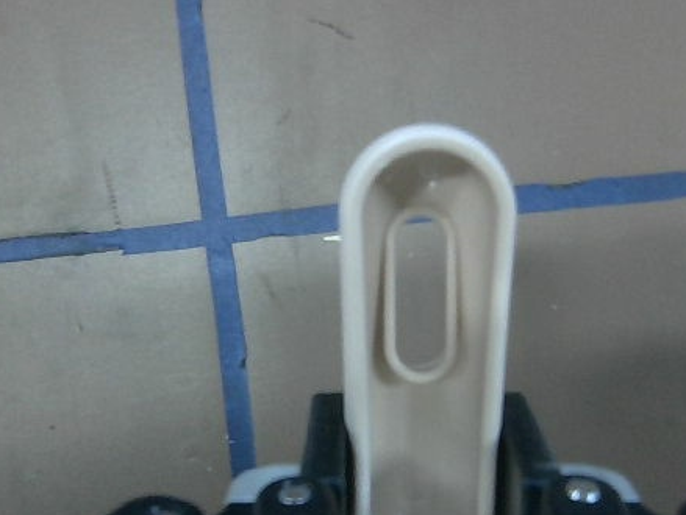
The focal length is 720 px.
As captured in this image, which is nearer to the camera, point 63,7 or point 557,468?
point 557,468

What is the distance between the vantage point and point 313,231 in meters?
0.263

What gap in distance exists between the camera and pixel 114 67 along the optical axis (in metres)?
0.274

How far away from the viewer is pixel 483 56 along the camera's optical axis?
255 mm

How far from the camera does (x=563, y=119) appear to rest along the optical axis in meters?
0.252

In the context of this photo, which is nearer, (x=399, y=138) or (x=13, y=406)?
(x=399, y=138)

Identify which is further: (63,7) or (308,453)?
(63,7)

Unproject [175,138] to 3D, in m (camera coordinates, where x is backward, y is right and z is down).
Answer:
(-0.270, -0.062, -0.044)

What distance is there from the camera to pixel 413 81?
0.258 metres

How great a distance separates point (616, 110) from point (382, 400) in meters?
0.150

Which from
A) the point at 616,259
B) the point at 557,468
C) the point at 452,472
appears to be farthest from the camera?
the point at 616,259

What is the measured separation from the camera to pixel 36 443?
0.277 metres

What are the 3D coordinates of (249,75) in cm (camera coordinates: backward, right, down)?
(-26.6, -3.4, -6.6)

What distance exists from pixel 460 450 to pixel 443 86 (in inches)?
5.74

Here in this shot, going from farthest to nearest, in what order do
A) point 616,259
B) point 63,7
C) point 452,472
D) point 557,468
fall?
point 63,7, point 616,259, point 452,472, point 557,468

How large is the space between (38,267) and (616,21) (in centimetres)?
22.9

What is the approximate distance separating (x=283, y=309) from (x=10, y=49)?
0.475 ft

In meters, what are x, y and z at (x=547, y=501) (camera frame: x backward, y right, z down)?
(-0.106, 0.030, 0.036)

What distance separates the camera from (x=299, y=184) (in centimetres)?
26.4

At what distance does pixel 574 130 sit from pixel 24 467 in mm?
239

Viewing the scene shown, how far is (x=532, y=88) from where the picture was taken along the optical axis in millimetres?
253

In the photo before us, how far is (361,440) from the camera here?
0.139 meters

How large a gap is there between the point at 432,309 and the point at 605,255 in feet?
0.208
